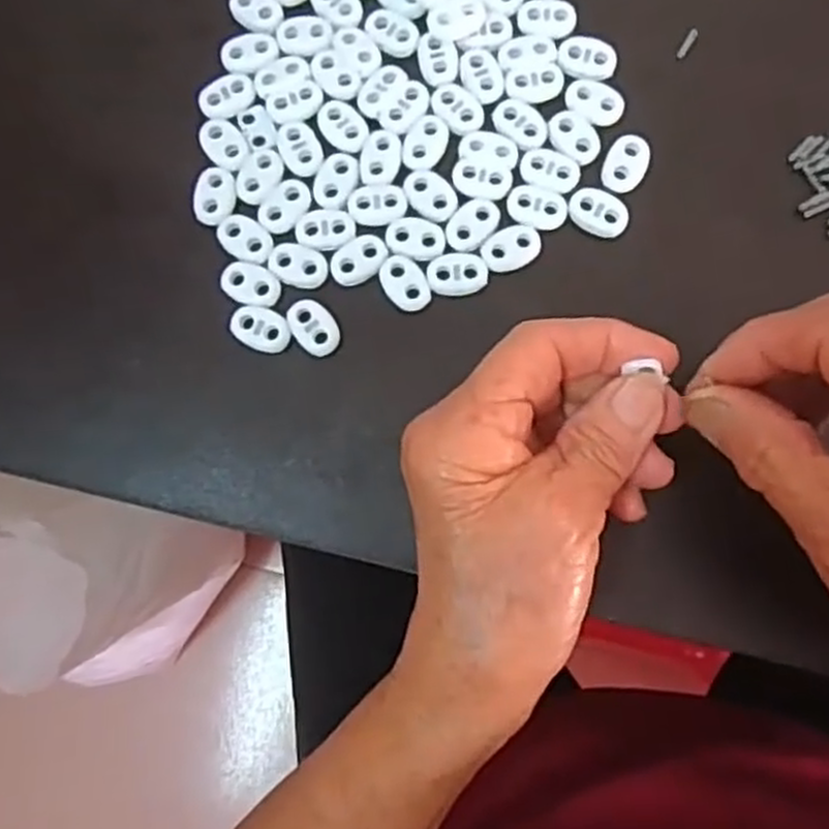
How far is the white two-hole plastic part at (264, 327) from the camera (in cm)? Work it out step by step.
Edge pixels: (229, 330), (289, 330)
True size ≈ 2.2 cm
Size in pixels = 289 − 229 = 60 px
Focal length ≈ 810 px
Distance from the camera = focal length × true size / size in pixels = 810 × 2.2 / 60 = 29.7 cm
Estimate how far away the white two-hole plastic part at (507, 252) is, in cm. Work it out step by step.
Edge pixels: (480, 249), (541, 249)
True size ≈ 2.3 cm
Size in pixels = 541 − 480 = 61 px
Distance from the camera = focal length × true size / size in pixels = 810 × 2.3 / 61 = 30.5 cm
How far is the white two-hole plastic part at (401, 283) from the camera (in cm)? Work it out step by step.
Edge pixels: (404, 256), (404, 312)
True size ≈ 2.1 cm
Size in pixels = 312 − 256 = 56 px
Distance from the camera = focal length × true size / size in pixels = 810 × 2.1 / 56 = 30.4 cm
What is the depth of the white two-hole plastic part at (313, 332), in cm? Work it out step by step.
Edge pixels: (313, 300), (313, 357)
True size ≈ 2.1 cm
Size in pixels = 357 − 300 = 57 px
Distance from the camera = focal length × true size / size in pixels = 810 × 2.1 / 57 = 29.8 cm
